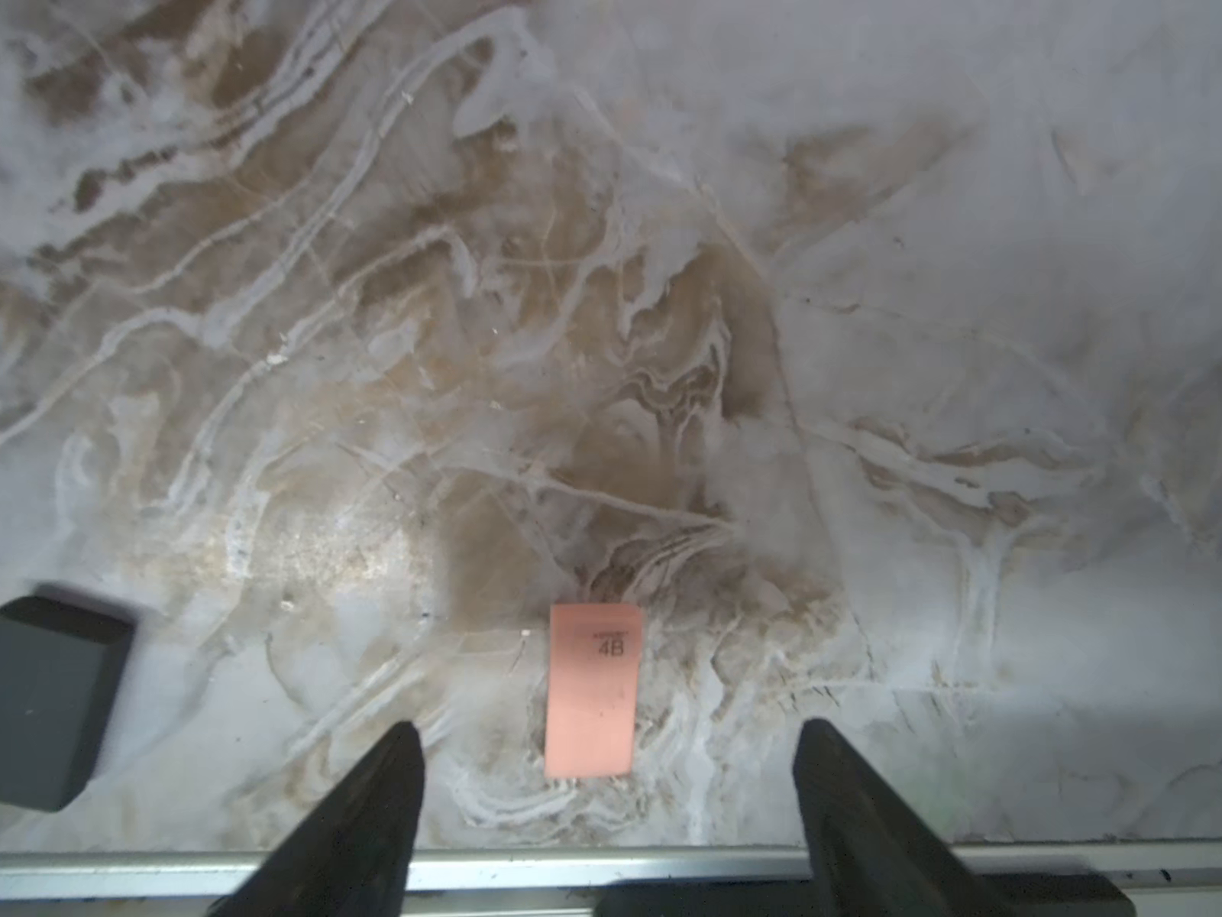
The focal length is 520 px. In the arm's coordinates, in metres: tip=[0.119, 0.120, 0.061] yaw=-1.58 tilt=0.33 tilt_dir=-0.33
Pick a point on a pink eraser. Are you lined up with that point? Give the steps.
Pink eraser: at (593, 686)
Going straight down, the gripper lands at: (597, 631)
Error right in the image ~ -0.001 m
Error up in the image ~ -0.015 m
Image right, in the arm's axes = (cos(yaw), sin(yaw)) = (cos(-1.58), sin(-1.58)) = (-0.009, -1.000)
Image up, in the arm's axes = (-sin(yaw), cos(yaw)) = (1.000, -0.009)
Move = error right * image right + error up * image up = -0.001 * (-0.009, -1.000) + (-0.015) * (1.000, -0.009) = (-0.015, 0.001) m
Target = tip + move = (0.119, 0.120) + (-0.015, 0.001) = (0.104, 0.121) m
Distance to move = sqrt((-0.015)**2 + 0.001**2) = 0.015 m
Lined up (within 0.02 m)? 0.015 < 0.02, so yes
